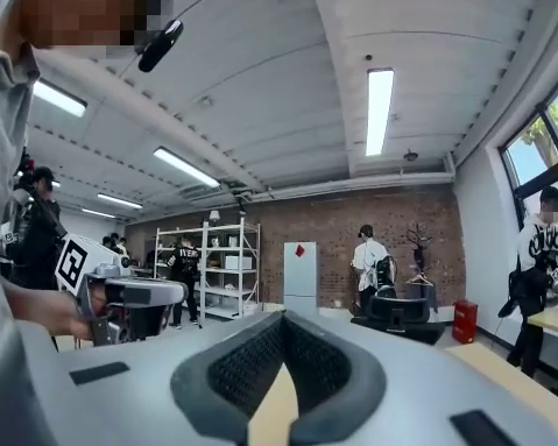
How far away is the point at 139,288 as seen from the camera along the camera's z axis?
174 millimetres

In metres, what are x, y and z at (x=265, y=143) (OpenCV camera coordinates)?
(-0.213, -1.184, 2.512)

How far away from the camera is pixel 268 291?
3.509 metres

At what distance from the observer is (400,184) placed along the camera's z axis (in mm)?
2759

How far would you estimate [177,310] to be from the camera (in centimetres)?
262.1

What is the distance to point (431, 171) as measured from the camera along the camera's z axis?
8.956 feet

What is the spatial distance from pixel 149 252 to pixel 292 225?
5041mm

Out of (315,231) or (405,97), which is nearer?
(405,97)

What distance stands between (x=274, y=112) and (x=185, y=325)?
362.4 cm

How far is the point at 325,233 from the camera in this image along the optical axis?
3.268 metres

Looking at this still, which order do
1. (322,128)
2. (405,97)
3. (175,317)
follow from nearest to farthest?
(405,97)
(322,128)
(175,317)

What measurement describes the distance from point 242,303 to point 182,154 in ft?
9.395

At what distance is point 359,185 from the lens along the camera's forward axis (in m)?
2.895

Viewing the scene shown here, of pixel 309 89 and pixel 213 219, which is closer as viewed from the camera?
pixel 309 89

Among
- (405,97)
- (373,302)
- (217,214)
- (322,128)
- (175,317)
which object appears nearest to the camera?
(373,302)

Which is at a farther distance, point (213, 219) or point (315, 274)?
point (213, 219)

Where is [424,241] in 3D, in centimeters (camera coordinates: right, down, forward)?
(230.5, 28.6, 230.3)

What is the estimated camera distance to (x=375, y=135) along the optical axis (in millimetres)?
1679

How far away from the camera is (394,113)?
1.714m

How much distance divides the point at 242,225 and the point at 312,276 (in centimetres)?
155.1

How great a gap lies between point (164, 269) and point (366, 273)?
5.030 m

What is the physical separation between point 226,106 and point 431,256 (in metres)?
3.835

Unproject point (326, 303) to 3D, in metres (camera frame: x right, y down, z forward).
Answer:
(0.875, 1.481, 3.008)
